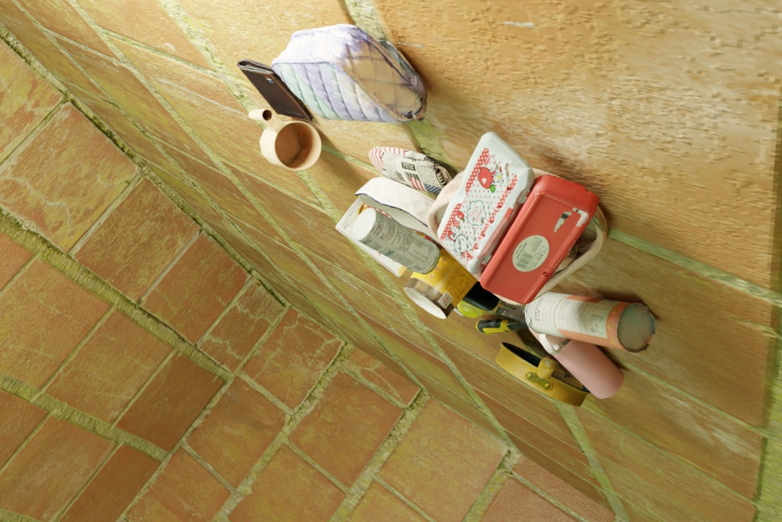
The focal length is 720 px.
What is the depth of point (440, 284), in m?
1.241
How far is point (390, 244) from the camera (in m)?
1.147
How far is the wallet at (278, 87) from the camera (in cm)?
118.9
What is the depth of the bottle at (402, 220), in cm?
129.3
